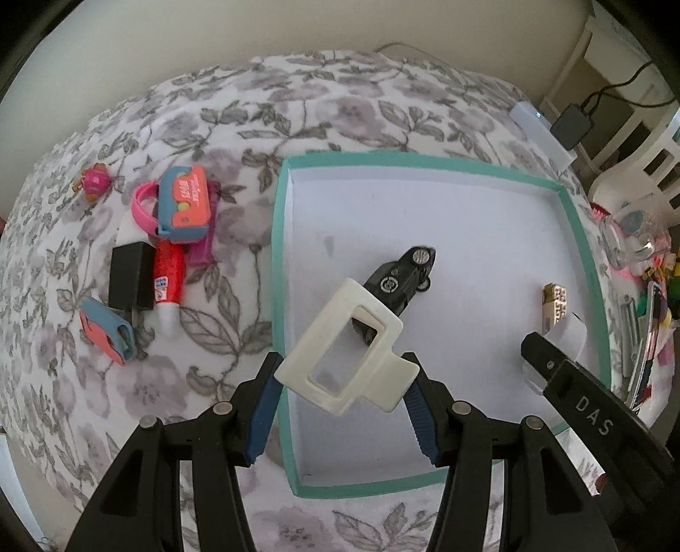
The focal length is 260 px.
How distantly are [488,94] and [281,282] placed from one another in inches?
16.86

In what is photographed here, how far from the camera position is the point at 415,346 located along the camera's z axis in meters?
0.170

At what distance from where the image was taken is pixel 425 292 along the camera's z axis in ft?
0.593

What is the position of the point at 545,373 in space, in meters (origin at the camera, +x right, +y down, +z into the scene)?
(0.119, 0.047, 0.110)

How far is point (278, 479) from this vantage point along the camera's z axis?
0.145 m

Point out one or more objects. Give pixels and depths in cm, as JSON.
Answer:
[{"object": "teal-rimmed box", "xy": [278, 237], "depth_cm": 16.3}, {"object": "cream plastic hair clip", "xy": [346, 346], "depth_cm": 17.0}, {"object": "floral cloth", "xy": [204, 331], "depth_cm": 17.3}]

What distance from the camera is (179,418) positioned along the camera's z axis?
6.04 inches

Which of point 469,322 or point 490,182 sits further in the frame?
point 490,182

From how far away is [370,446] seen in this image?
0.152 metres

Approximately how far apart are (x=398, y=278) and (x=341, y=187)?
0.099 m

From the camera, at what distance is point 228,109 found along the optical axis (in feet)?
0.774

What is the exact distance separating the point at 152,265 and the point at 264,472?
17.9cm

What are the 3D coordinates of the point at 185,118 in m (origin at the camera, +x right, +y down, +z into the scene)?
(-0.195, -0.220, 0.234)

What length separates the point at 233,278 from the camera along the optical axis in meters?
0.184

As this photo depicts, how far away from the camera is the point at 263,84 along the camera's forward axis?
252mm

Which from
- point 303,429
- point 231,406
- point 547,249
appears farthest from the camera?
point 547,249

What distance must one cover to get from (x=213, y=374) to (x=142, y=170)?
0.243 m

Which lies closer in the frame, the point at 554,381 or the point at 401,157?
the point at 554,381
